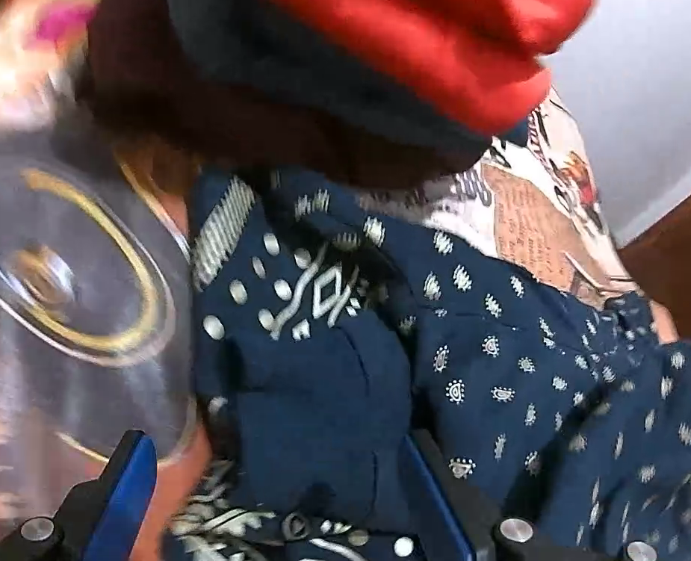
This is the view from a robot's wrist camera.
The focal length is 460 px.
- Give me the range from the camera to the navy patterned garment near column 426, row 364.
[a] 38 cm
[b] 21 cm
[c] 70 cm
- b
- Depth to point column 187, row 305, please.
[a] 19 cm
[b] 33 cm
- a
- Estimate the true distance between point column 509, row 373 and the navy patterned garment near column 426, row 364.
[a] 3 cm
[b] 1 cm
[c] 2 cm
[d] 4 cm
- d
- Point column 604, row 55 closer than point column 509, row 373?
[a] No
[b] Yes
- a
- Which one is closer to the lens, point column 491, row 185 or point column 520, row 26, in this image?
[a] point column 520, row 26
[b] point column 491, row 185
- a
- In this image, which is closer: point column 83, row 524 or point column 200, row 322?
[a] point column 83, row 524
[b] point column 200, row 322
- a
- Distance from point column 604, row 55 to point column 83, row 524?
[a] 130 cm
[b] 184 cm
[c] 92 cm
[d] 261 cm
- b
